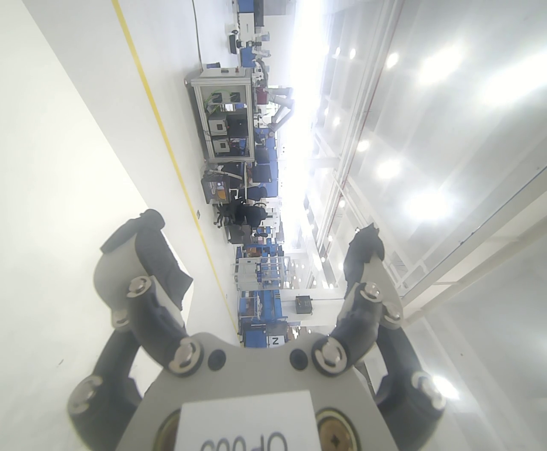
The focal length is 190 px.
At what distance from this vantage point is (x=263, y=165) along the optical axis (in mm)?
3613

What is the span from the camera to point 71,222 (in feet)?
1.13

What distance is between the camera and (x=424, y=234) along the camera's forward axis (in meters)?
4.86

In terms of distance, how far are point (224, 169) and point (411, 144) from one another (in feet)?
15.62

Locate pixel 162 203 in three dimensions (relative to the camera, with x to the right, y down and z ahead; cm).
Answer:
(-103.6, -20.8, 196.5)

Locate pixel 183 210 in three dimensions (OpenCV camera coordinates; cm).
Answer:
(-101.6, -17.5, 243.3)

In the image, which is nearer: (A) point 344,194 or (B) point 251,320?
(B) point 251,320

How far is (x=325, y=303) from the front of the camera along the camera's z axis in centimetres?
733.8

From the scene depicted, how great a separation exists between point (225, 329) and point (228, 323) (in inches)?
11.28

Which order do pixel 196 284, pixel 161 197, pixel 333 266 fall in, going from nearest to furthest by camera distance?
pixel 161 197, pixel 196 284, pixel 333 266

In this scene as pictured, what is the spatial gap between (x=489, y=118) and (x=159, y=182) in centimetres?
539.4

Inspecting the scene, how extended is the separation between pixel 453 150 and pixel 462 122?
0.50 m

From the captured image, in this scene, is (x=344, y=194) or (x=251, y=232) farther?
(x=344, y=194)

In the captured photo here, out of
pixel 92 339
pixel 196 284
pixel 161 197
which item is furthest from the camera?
pixel 196 284

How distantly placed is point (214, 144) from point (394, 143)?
4999mm

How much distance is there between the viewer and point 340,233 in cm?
815.9

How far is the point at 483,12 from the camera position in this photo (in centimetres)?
324.6

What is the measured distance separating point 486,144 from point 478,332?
3883mm

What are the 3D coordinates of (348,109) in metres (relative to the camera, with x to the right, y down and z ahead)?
(2.933, -3.917, 6.547)

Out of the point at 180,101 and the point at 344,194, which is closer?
the point at 180,101

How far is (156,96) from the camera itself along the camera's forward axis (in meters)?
1.91

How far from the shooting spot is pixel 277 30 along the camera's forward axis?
5.57 meters

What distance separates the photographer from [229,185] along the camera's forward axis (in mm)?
3400
